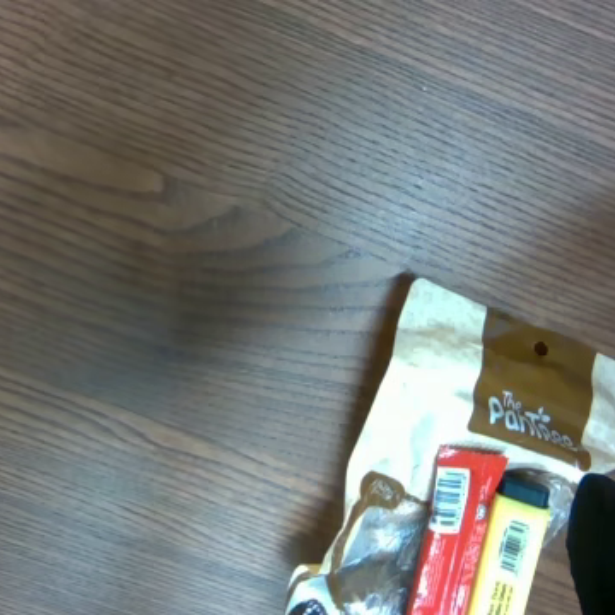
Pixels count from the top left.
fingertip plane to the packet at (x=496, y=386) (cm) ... 15.0
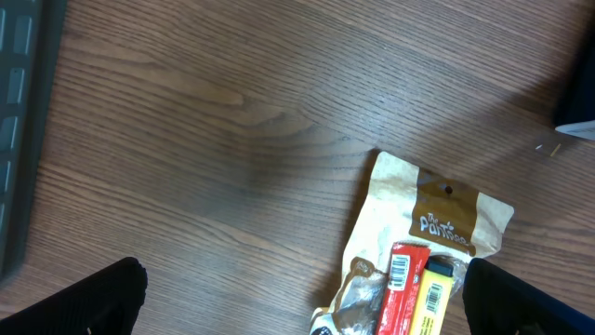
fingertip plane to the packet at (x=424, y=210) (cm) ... 15.0
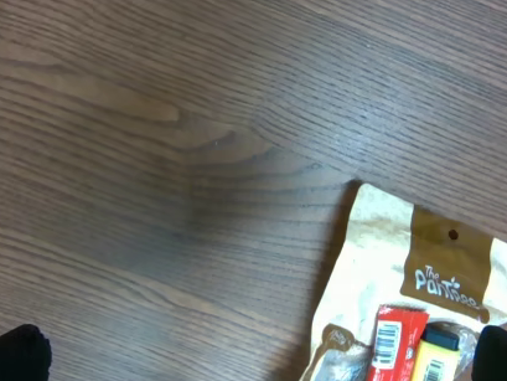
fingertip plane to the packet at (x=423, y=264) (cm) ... 15.0
